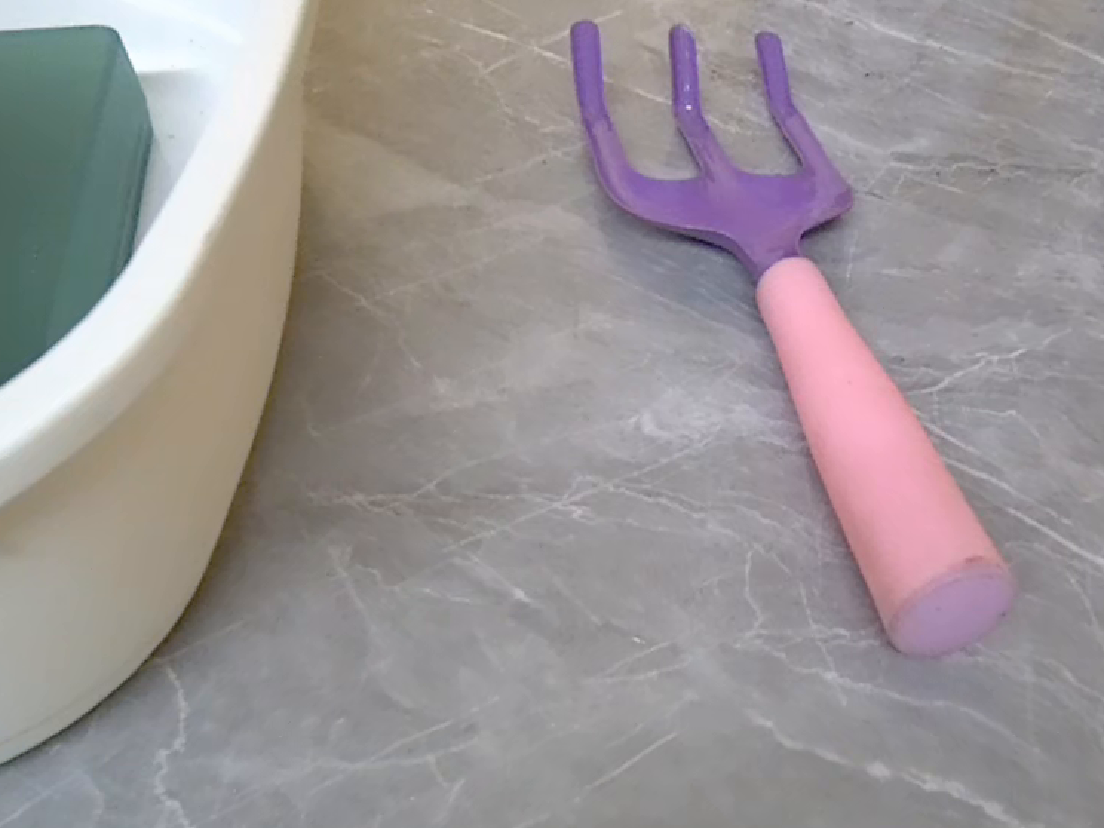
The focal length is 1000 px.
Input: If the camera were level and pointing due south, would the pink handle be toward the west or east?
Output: west
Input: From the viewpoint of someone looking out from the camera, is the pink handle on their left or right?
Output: right
